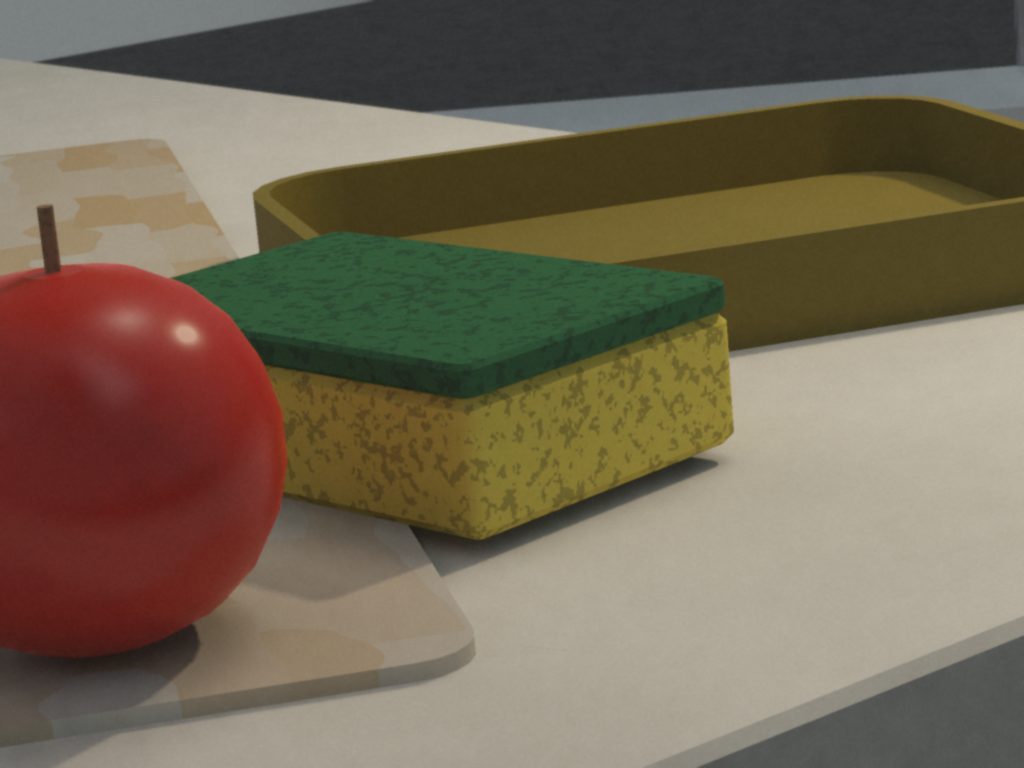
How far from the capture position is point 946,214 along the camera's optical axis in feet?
1.999

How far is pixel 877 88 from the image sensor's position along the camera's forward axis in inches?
85.37

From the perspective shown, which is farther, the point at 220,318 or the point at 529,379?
the point at 529,379

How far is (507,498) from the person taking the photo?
1.588 feet

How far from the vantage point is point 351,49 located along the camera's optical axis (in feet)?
17.910

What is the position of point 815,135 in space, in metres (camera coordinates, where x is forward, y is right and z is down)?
(0.756, 0.080, -0.065)

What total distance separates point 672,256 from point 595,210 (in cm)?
14.9

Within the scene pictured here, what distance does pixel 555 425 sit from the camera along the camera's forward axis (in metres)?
0.490

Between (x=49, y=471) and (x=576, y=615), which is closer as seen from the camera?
(x=49, y=471)

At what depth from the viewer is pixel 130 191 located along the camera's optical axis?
0.826 m

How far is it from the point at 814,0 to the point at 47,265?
5.212 metres

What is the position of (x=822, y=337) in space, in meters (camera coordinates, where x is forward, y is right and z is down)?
(0.607, 0.065, -0.010)

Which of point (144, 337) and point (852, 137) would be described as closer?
point (144, 337)

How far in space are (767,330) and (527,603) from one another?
160 mm

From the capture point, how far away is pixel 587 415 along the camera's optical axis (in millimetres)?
496

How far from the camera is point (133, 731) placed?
0.420 meters

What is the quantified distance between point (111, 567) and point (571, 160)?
0.339 m
